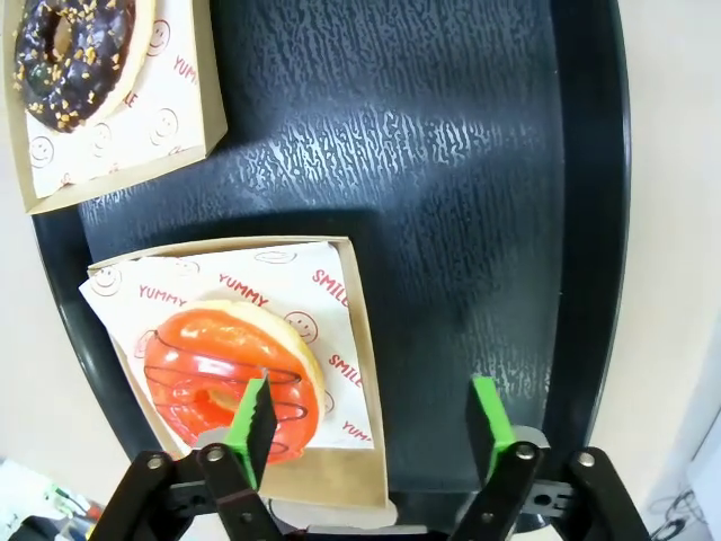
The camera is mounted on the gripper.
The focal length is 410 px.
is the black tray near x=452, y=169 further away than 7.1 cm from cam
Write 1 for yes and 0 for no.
1
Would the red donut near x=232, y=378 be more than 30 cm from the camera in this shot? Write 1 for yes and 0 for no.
0
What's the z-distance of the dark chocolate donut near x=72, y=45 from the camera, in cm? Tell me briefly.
Close to 12.0 cm.
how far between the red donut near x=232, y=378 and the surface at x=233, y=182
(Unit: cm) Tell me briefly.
8.5 cm
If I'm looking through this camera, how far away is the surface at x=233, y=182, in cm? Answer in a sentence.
It's about 17.2 cm away.
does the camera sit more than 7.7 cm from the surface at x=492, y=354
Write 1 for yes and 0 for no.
1
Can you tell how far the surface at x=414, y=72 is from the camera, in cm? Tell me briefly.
Roughly 14.3 cm from the viewpoint.
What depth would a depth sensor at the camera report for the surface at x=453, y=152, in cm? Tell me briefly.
Somewhere near 15.3 cm.
